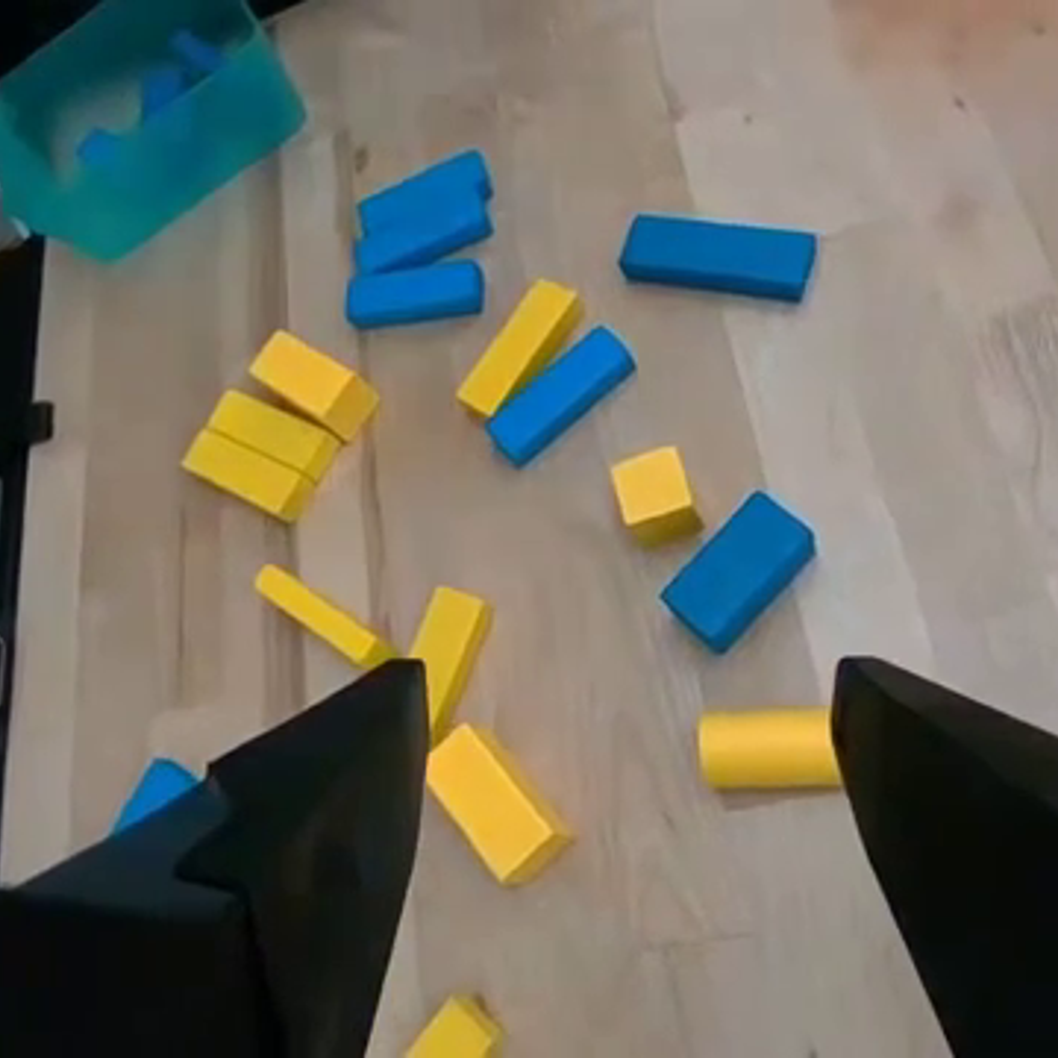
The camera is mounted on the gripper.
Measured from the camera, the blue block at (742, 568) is 382 millimeters away.
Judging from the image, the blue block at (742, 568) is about 60 millimeters long.
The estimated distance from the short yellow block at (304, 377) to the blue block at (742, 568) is 247 millimeters.
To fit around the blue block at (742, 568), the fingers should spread 35 millimeters.
